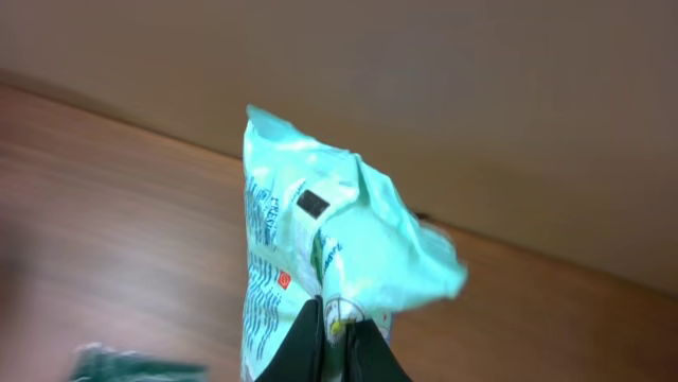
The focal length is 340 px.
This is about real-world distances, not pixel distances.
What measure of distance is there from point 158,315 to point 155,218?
0.13m

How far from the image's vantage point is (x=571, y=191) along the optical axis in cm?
33.8

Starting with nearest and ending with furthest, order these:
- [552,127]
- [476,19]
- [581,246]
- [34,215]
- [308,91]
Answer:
[476,19], [552,127], [308,91], [581,246], [34,215]

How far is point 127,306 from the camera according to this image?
399mm

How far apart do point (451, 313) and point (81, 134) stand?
597mm

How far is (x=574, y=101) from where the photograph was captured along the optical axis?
0.26 metres

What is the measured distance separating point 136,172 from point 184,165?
2.73 inches

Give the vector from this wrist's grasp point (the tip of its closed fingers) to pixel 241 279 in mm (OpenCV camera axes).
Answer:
(-115, 74, 323)

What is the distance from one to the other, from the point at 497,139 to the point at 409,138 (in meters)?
0.09

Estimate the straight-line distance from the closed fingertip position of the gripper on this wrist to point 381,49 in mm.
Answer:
250

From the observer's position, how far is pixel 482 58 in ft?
0.86

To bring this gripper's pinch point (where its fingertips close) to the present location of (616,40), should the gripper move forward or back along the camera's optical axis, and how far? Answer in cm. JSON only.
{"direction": "forward", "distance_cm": 12.1}

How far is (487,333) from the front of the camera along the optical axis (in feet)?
1.28

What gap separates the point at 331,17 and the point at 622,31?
0.20m

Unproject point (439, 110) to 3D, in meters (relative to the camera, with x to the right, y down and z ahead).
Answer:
(0.096, -0.073, 0.317)

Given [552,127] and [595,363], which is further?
[595,363]

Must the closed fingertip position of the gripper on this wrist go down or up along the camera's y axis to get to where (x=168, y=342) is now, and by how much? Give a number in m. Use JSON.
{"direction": "down", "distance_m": 0.134}

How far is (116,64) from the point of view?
17.02 inches

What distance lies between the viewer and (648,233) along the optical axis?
348mm

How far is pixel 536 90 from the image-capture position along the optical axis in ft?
0.87

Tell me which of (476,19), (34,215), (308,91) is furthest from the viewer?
(34,215)

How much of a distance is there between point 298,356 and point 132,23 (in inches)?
16.78

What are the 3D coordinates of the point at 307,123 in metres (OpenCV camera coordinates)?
(-0.033, -0.077, 0.400)

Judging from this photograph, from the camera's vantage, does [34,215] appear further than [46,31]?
Yes

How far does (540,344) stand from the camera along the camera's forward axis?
15.17 inches

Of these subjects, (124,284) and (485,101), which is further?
(124,284)

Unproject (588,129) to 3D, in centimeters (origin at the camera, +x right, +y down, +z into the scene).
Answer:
(20.4, -4.8, 27.4)
